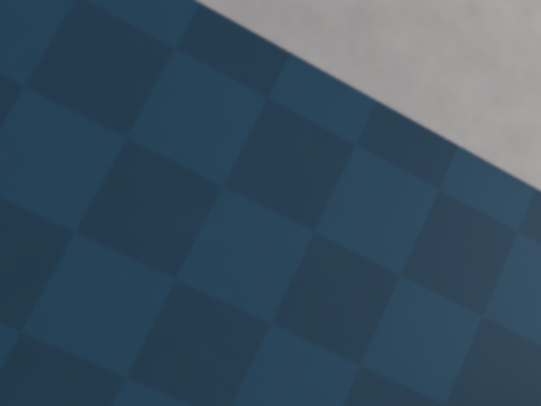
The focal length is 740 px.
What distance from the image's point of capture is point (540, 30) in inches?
45.08

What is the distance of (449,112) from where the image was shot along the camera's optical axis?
1106 mm

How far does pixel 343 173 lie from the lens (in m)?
0.36

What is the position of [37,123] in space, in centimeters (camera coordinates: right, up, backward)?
(-10.1, 3.4, -34.3)

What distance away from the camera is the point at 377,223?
35.9cm

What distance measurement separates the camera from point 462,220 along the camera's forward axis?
0.37 meters

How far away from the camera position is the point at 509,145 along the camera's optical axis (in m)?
1.11

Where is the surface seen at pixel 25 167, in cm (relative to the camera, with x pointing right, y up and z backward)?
(-10.5, 1.5, -34.0)

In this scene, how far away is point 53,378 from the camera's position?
0.33 metres

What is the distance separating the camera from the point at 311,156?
359 millimetres

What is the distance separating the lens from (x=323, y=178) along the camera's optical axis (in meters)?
0.36
